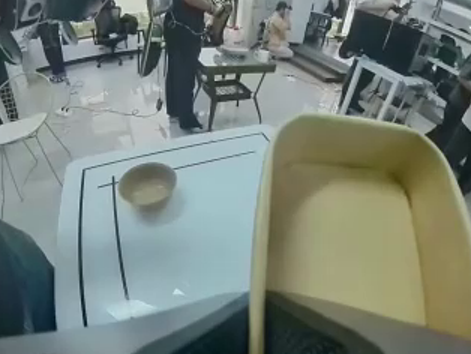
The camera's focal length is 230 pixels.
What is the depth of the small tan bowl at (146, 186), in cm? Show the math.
Real size ≈ 10.7 cm
Edges: (132, 206), (163, 163)
Size in the image = √((163 - 132)² + (206 - 163)²) = 53 px
Distance = focal length · real size / size in the image = 230 · 10.7 / 53 = 46.4 cm
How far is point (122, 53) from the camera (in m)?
3.421
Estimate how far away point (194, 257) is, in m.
0.373
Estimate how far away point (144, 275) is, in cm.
33.3
